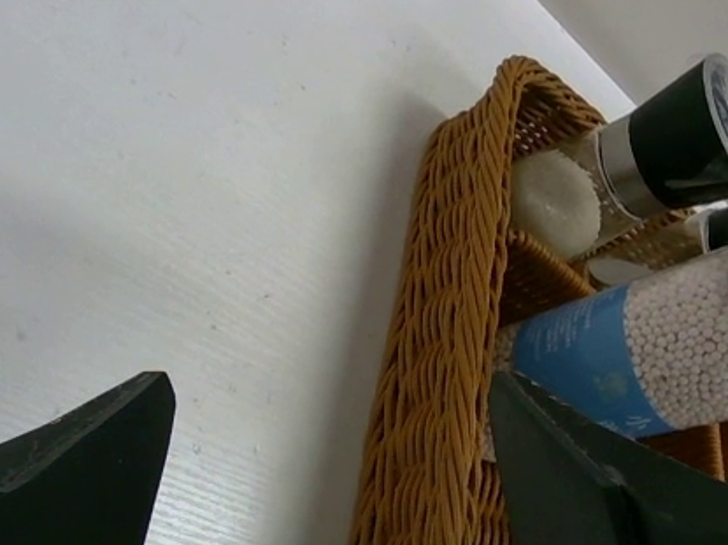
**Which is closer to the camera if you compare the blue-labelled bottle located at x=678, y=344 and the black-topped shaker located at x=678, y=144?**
The blue-labelled bottle is closer to the camera.

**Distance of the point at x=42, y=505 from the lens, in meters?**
Estimated at 0.087m.

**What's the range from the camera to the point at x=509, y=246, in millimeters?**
That's 295mm.

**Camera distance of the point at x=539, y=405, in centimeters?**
11.8cm, roughly.

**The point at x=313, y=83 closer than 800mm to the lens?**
Yes

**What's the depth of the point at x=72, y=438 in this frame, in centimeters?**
It's 10.0cm away.

